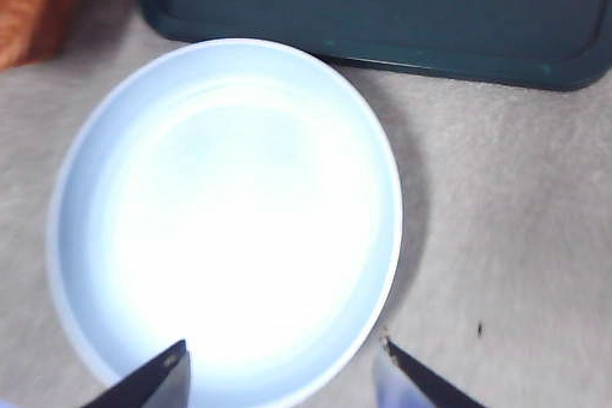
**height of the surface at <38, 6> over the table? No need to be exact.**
about 2 inches

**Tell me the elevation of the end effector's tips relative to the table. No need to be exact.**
about 6 inches

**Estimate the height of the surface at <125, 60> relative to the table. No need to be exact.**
about 0 inches

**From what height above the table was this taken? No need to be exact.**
about 11 inches

